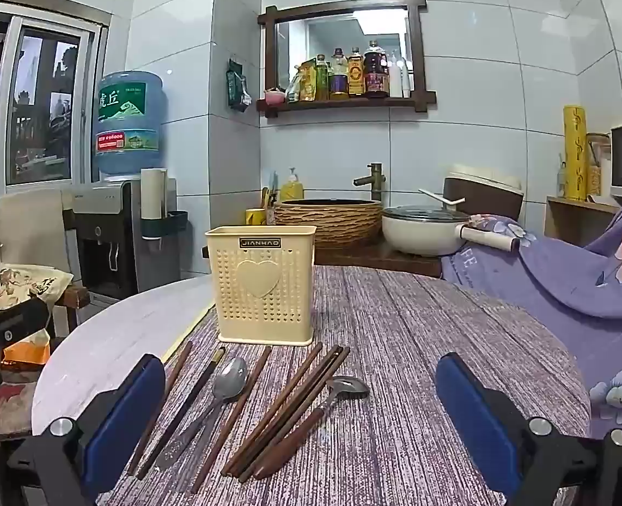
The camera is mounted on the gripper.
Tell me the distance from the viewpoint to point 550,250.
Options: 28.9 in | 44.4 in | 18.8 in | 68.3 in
28.9 in
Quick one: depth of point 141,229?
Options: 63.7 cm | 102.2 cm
102.2 cm
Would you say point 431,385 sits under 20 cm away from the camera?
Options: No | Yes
No
